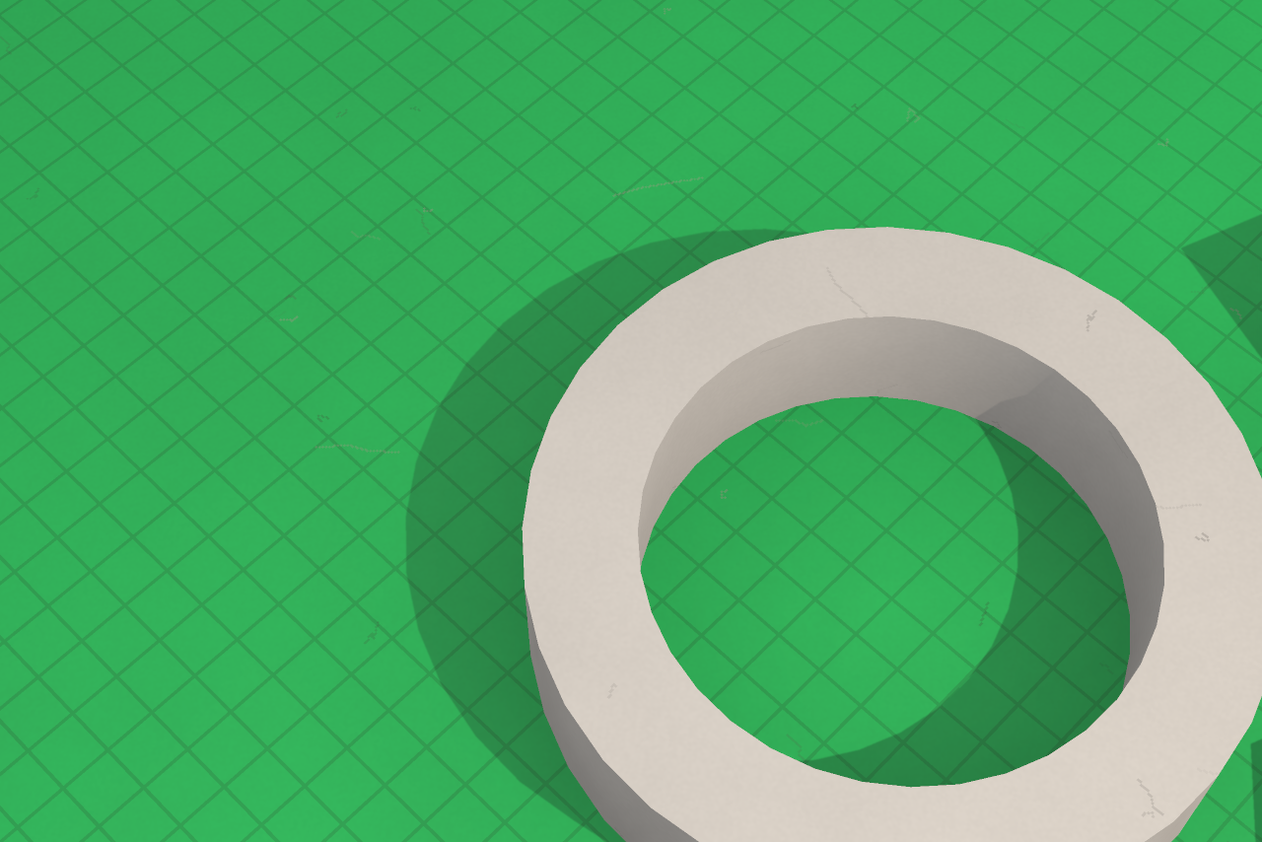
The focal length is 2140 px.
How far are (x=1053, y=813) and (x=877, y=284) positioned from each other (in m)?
0.088

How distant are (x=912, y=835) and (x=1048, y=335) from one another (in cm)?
8.4

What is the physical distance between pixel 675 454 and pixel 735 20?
99 mm

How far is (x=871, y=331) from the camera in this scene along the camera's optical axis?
0.332 m

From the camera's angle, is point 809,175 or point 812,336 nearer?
point 812,336

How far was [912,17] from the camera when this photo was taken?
0.390 metres

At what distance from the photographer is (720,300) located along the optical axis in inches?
13.00

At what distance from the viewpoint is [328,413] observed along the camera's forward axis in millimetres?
348

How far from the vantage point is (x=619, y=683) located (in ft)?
0.979

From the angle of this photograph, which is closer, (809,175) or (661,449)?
(661,449)

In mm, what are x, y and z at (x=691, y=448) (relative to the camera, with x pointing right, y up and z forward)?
(9, -4, 336)

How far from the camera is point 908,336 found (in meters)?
0.333

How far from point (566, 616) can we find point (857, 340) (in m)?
0.068

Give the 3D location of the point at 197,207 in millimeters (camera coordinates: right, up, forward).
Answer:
(-74, 37, 368)

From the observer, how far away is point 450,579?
333mm

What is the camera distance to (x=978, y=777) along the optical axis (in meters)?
0.317

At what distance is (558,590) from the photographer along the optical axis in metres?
0.305

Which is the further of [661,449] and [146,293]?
[146,293]

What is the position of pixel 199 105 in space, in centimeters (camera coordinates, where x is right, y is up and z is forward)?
(-7.6, 5.6, 37.9)
